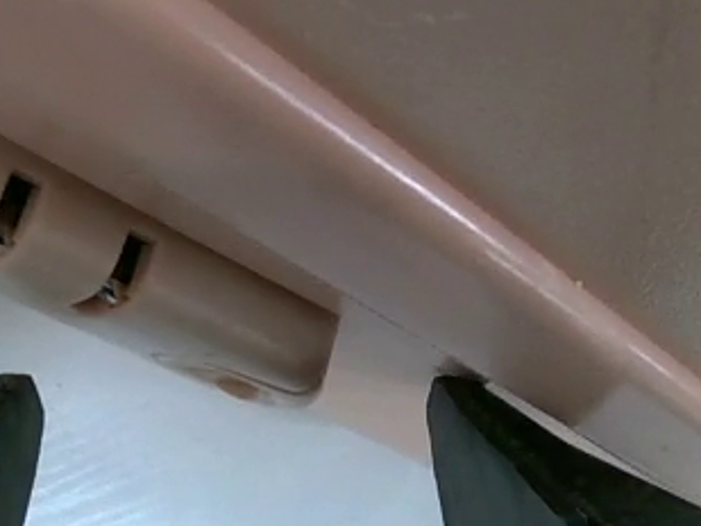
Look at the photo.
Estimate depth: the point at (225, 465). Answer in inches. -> 8.7in
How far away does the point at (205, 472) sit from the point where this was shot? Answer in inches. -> 8.5in
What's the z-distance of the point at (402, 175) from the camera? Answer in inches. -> 3.7in
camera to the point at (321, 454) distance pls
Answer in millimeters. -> 243mm
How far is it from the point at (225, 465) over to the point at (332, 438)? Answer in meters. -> 0.037m
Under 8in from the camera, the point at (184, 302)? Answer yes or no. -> yes
